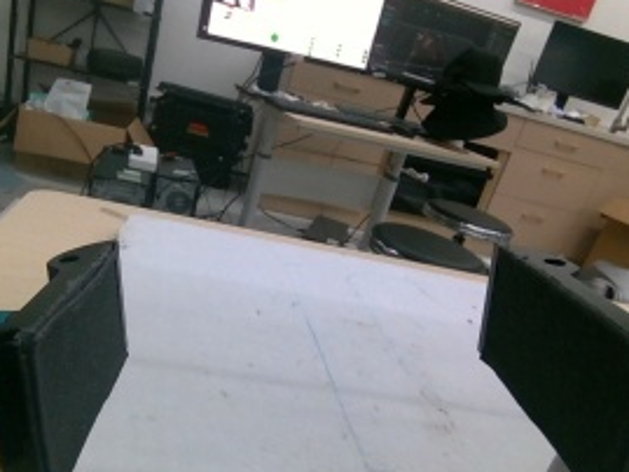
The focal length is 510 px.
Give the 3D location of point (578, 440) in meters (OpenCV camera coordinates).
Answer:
(0.041, 0.032, 0.082)

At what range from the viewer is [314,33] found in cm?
178.0

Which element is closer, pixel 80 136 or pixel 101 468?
pixel 101 468

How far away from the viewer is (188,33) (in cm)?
302.1

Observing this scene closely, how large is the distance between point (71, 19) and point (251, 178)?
191.1 centimetres

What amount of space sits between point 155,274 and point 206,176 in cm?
243.5

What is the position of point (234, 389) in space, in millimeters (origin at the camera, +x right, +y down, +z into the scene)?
(-40, 76, 246)

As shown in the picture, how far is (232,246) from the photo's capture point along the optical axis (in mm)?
419

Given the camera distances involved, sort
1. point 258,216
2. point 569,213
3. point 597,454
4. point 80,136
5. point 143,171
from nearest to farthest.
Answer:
1. point 597,454
2. point 143,171
3. point 80,136
4. point 258,216
5. point 569,213

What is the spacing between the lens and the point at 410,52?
6.643 ft

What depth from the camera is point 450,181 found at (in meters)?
3.162

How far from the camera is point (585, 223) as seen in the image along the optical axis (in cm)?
337.9

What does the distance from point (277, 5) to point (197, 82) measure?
1.569m

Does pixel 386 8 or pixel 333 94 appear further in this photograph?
pixel 333 94

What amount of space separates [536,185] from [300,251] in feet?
10.154

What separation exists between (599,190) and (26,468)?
370.7 cm

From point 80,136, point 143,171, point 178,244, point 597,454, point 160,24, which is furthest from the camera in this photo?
point 160,24

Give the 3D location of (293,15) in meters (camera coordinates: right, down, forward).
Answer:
(-0.076, -0.742, 1.727)

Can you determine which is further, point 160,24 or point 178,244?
point 160,24

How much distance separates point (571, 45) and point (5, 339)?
12.726 feet

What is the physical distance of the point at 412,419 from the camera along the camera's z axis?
0.267 m

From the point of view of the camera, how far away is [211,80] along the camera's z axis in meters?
3.139

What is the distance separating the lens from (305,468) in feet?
0.692
